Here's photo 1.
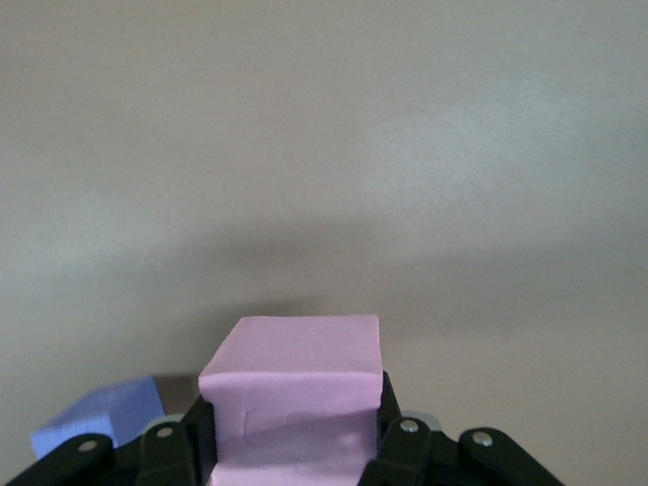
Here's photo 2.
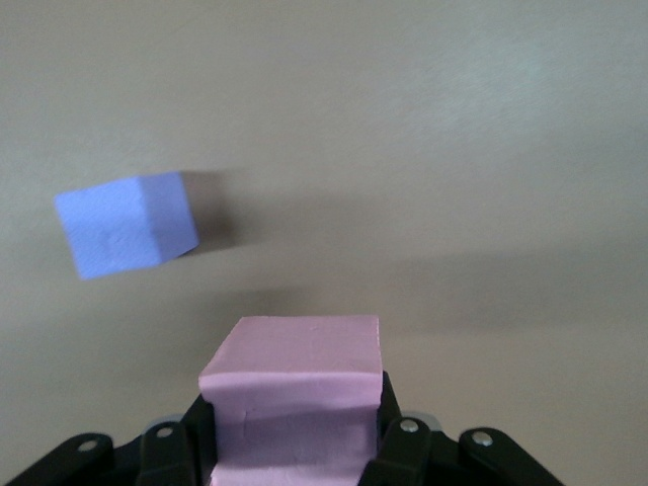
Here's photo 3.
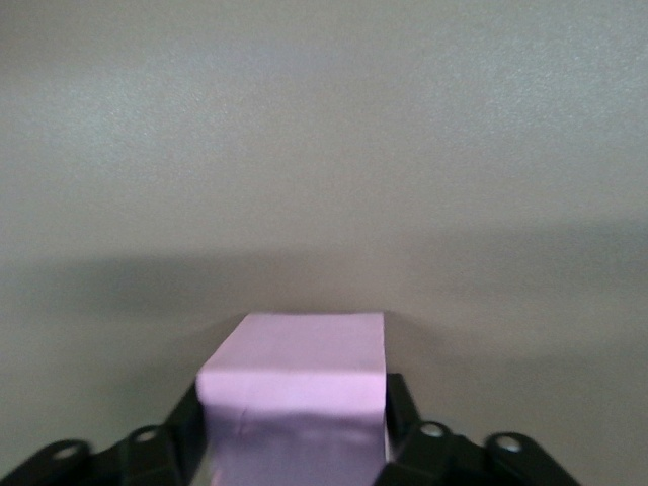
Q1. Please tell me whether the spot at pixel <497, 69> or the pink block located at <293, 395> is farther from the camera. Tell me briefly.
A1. I'd go with the spot at pixel <497, 69>.

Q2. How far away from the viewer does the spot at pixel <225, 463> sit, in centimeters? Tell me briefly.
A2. The depth is 13.3 cm.

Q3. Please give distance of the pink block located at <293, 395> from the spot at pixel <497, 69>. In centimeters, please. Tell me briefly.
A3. It's about 15.3 cm.

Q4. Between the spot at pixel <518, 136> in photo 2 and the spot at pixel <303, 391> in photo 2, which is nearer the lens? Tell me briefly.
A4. The spot at pixel <303, 391> in photo 2 is closer.

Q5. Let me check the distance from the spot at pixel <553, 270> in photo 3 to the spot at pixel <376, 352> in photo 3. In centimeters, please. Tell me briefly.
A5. Somewhere around 9.4 cm.

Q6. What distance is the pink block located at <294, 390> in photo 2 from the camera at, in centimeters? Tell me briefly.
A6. That's 12.7 cm.

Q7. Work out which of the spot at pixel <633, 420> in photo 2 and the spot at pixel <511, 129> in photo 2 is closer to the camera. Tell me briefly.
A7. The spot at pixel <511, 129> in photo 2 is the nearer one.

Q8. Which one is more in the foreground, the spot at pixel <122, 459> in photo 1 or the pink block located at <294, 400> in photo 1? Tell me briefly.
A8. the spot at pixel <122, 459> in photo 1

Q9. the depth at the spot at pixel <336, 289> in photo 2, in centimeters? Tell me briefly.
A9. The spot at pixel <336, 289> in photo 2 sits about 30.4 cm away.

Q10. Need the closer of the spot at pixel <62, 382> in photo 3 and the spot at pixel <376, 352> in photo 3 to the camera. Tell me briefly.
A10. the spot at pixel <376, 352> in photo 3

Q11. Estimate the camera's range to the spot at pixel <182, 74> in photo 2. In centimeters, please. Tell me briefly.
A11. About 27.6 cm from the camera.

